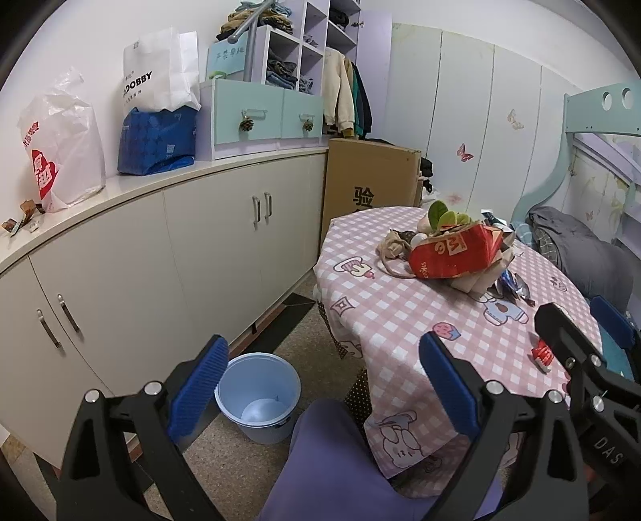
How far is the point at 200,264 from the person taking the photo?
0.696m

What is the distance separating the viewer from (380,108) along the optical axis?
1.473m

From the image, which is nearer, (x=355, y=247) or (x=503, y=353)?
(x=503, y=353)

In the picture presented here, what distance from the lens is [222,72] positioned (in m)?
0.751

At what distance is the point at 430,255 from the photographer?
297mm

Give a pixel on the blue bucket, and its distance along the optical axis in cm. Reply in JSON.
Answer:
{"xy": [259, 395], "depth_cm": 80.1}

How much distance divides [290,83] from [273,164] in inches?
17.72

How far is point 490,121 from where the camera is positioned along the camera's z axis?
3.933ft

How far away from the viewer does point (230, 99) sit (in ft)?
2.175

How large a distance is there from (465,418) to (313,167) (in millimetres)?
1208

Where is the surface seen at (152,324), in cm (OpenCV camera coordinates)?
(-47.8, 16.0, 56.7)

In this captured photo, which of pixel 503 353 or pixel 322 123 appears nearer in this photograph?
pixel 503 353

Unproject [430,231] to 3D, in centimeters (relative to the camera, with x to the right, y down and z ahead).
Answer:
(17.8, -6.0, 37.4)

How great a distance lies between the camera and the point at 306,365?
0.983 m

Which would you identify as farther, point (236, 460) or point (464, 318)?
point (236, 460)

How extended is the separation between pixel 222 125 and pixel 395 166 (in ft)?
2.559

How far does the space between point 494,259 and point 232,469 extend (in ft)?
2.926

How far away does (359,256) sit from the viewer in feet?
1.162
